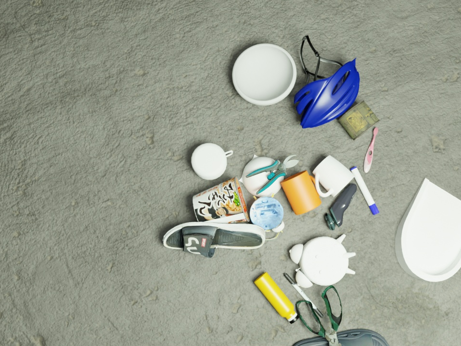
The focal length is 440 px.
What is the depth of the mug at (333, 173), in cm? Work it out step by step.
Edge pixels: (319, 195), (348, 168)
Real size ≈ 10.6 cm
Apparent size = √((348 - 319)² + (195 - 168)²) = 40 px
Distance from the camera = focal length · real size / apparent size = 440 · 10.6 / 40 = 116.6 cm
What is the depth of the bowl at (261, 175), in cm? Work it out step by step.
Edge pixels: (257, 156), (257, 197)
Real size ≈ 11.3 cm
Apparent size = 197 - 156 = 41 px
Distance from the camera = focal length · real size / apparent size = 440 · 11.3 / 41 = 121.3 cm
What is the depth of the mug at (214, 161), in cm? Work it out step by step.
Edge pixels: (191, 154), (226, 168)
Real size ≈ 10.0 cm
Apparent size = √((226 - 191)² + (168 - 154)²) = 38 px
Distance from the camera = focal length · real size / apparent size = 440 · 10.0 / 38 = 115.8 cm
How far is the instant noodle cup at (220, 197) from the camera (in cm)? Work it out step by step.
Edge pixels: (192, 200), (244, 200)
Real size ≈ 13.7 cm
Apparent size = 244 - 192 = 52 px
Distance from the camera = focal length · real size / apparent size = 440 · 13.7 / 52 = 115.9 cm
